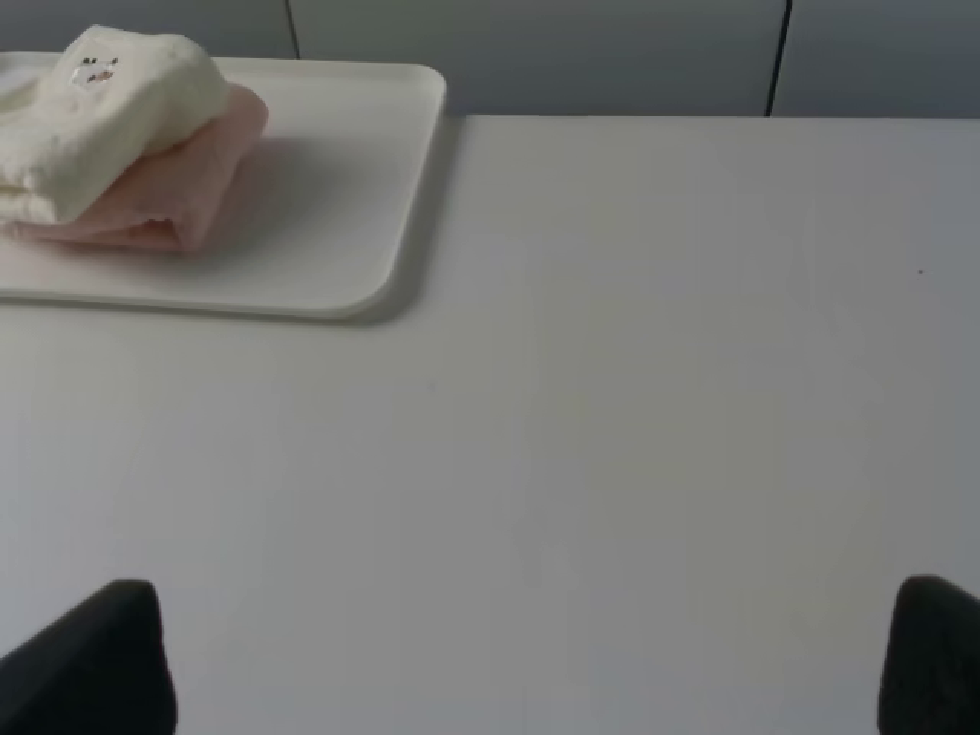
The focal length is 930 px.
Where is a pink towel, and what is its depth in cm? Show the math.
Pixel: (170, 201)
Edges: (138, 161), (199, 247)
Apparent size = √((199 - 138)² + (247 - 161)²) = 105 px
True size ≈ 6.2 cm
Depth = focal length · true size / apparent size = 930 · 6.2 / 105 = 54.9 cm
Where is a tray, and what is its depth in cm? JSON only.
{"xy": [339, 230], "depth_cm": 58.8}
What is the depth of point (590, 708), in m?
0.378
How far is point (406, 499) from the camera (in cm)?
44.5
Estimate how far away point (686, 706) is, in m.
0.378
